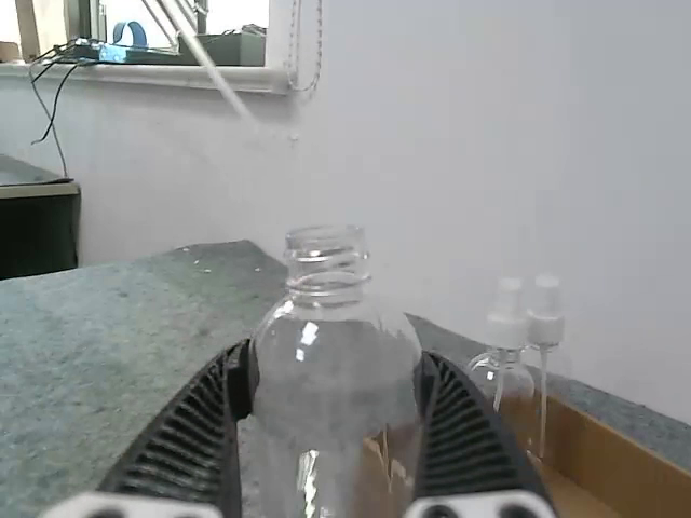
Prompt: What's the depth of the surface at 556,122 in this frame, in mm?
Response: 474 mm

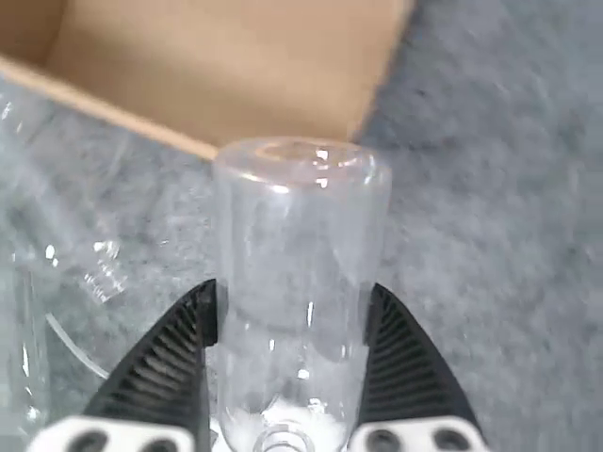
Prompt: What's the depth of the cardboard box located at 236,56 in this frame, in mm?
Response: 211 mm

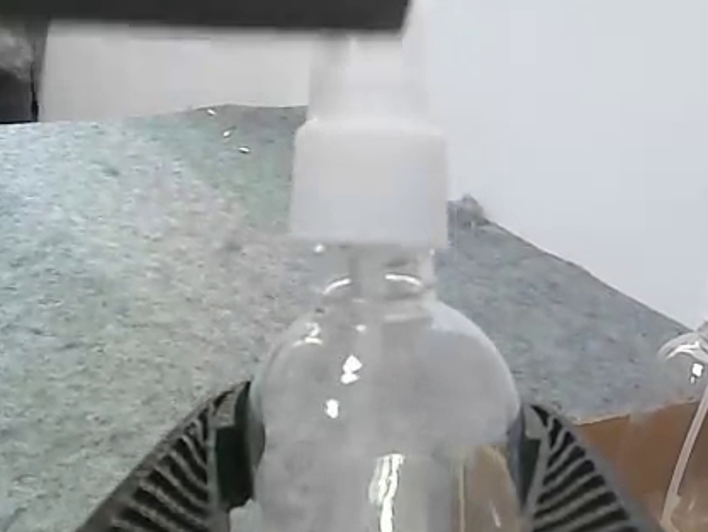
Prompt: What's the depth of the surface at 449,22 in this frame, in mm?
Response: 659 mm

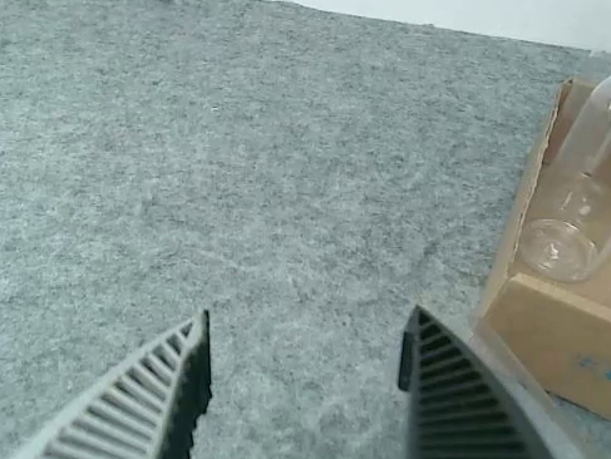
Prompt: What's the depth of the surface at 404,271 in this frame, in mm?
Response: 294 mm

